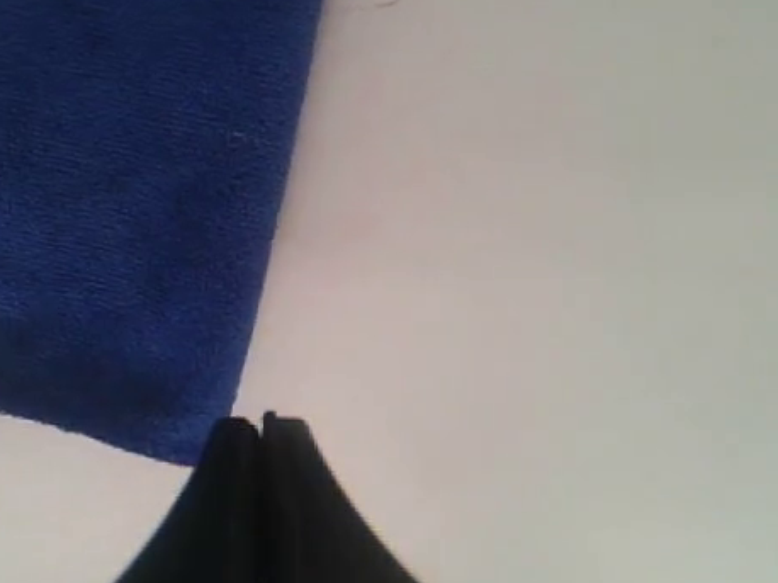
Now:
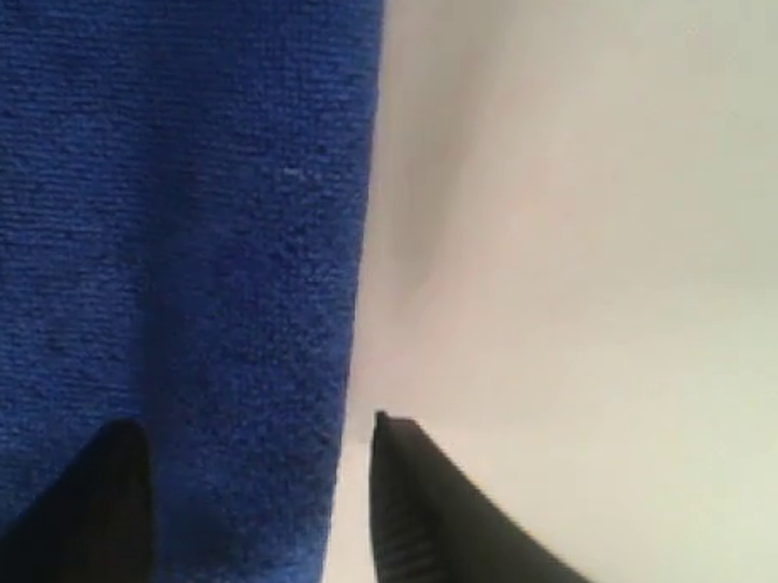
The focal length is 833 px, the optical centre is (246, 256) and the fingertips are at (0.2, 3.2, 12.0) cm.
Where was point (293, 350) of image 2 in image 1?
[224, 260]
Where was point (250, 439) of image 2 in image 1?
[186, 320]
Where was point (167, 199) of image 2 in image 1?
[149, 147]
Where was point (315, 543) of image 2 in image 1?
[222, 399]
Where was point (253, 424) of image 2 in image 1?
[189, 309]
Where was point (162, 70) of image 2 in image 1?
[158, 55]
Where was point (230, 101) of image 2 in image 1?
[202, 81]
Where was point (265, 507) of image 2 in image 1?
[191, 369]
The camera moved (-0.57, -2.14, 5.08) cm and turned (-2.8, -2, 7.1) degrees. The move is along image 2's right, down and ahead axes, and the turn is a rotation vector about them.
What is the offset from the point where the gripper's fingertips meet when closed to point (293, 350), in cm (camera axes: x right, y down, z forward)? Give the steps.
Same point in image 1: (224, 260)
Lens distortion: small
Without the rotation = (224, 260) rotated by (2.8, 2, -7.1) degrees = (251, 220)
Shift in y = 220 - 350 = -130 px
Pixels from centre = 220 - 256 = -36 px
Depth = (focal length * move down - pixels from centre * move ahead) / shift = (833 * (-2.14) - (-36) * 5.08) / (-130) = (-1782.62 - (-182.88)) / (-130) = -1599.74 / (-130) = 12.3 cm
Right of the camera = (x - centre x) * depth / focal length = (293 - 246) * 12.3 / 833 = 0.7 cm
Down from the camera = (y - centre y) * depth / focal length = (350 - 256) * 12.3 / 833 = 1.4 cm
From the fingertips = (right, down, depth) - fingertips = (0.7, 1.4, 12.3) - (0.2, 3.2, 12.0) = (0.5, -1.8, 0.3) cm
Between the fingers? maybe
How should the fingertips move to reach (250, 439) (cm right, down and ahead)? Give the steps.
Same point in image 1: (186, 320)
Lens distortion: small
Without the rotation = (186, 320) rotated by (2.8, 2, -7.1) degrees = (221, 284)
Shift in y = 284 - 439 = -155 px
Pixels from centre = 284 - 256 = 28 px
Depth = (focal length * move down - pixels from centre * move ahead) / shift = (833 * (-2.14) - 28 * 5.08) / (-155) = (-1782.62 - 142.24) / (-155) = -1924.86 / (-155) = 12.4 cm
Right of the camera = (x - centre x) * depth / focal length = (250 - 246) * 12.4 / 833 = 0.1 cm
Down from the camera = (y - centre y) * depth / focal length = (439 - 256) * 12.4 / 833 = 2.7 cm
From the fingertips = (right, down, depth) - fingertips = (0.1, 2.7, 12.4) - (0.2, 3.2, 12.0) = (-0.1, -0.5, 0.4) cm
Between the fingers? maybe
